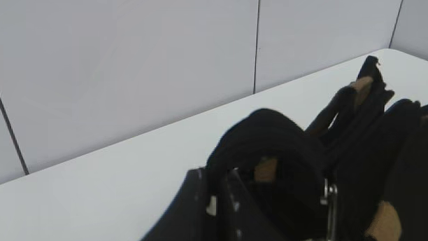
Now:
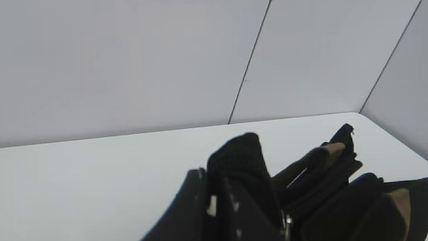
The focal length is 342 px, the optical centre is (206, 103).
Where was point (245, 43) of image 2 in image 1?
[248, 6]
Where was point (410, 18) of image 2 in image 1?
out of view
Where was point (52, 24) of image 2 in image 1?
[51, 38]
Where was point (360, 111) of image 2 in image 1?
[389, 46]
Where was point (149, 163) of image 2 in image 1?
[182, 151]
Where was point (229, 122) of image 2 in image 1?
[254, 91]
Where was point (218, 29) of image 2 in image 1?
out of view
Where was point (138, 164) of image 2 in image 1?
[172, 155]
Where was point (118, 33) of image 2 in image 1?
[117, 30]
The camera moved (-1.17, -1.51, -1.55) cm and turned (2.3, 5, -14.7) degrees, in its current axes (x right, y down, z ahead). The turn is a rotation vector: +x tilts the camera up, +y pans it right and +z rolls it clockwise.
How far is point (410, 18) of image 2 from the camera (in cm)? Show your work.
Same point in image 1: out of view, so can't triangulate
Estimated depth ≈ 73.4 cm
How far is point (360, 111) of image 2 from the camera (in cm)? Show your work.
Same point in image 1: (389, 46)
Lens distortion: small
Without the rotation = (389, 46) rotated by (-2.3, -5, 14.7) degrees = (358, 104)
Shift in y = 104 − 111 = -7 px, too small to triangulate
Estimated depth ≈ 85.4 cm
